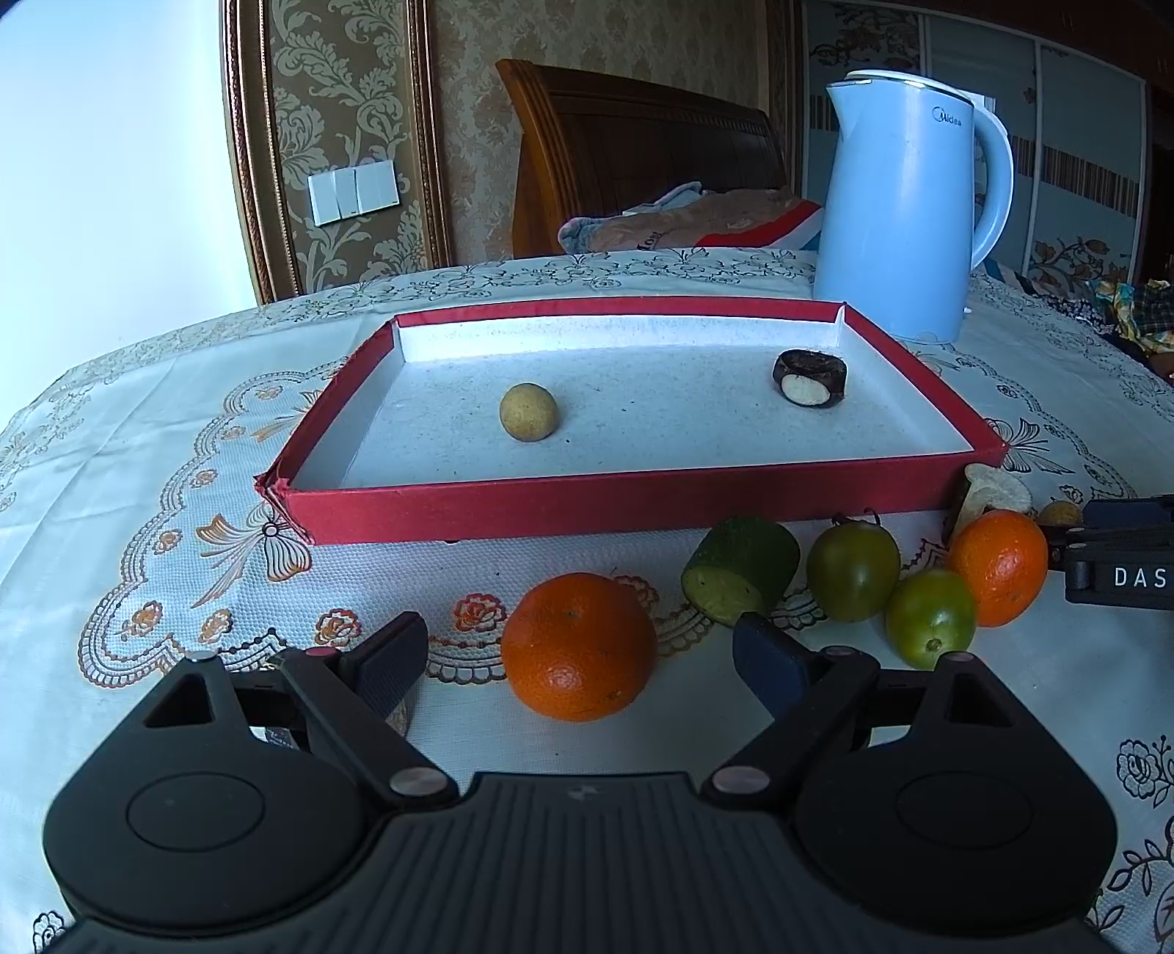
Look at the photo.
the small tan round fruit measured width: 1 inch
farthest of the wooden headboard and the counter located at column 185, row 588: the wooden headboard
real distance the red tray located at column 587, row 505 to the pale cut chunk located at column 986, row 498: 6 inches
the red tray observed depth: 8 inches
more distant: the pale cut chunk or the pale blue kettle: the pale blue kettle
